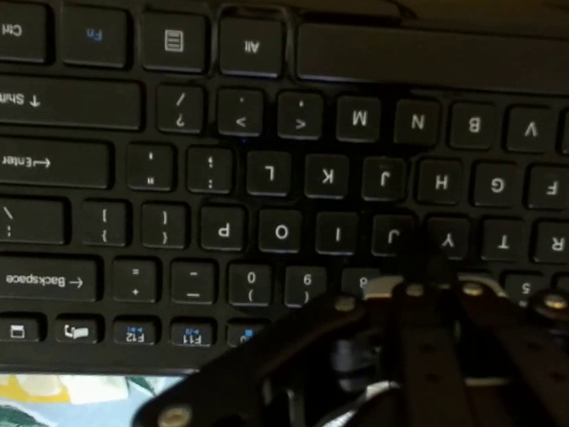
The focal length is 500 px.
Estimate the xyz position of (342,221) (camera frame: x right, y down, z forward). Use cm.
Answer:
(1.9, 0.3, 16.4)

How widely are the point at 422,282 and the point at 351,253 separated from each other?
0.040 metres

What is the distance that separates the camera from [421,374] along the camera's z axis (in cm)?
8.8

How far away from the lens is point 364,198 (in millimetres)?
162

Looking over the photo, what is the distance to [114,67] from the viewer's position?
157 mm

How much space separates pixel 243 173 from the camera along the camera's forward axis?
163 millimetres

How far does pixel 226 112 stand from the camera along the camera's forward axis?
158 mm

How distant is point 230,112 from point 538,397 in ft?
0.375

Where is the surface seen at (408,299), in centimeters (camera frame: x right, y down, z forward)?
(3.0, 2.1, 12.1)

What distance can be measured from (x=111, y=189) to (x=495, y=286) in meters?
0.120

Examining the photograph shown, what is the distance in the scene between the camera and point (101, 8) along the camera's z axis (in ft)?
0.504

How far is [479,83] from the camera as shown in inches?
6.08

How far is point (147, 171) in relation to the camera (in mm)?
162

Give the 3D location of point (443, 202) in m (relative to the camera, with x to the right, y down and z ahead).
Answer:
(0.052, -0.003, 0.162)

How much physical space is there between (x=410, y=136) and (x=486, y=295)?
0.193 feet

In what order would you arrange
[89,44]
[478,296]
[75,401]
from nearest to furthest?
[478,296] → [89,44] → [75,401]

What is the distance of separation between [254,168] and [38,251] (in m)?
0.076

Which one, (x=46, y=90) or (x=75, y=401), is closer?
(x=46, y=90)

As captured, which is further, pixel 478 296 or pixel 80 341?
pixel 80 341

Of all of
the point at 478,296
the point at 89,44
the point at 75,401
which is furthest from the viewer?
the point at 75,401

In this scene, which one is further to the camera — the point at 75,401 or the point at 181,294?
the point at 75,401

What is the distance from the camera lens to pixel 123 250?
0.171 meters

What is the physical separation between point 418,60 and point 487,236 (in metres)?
0.062
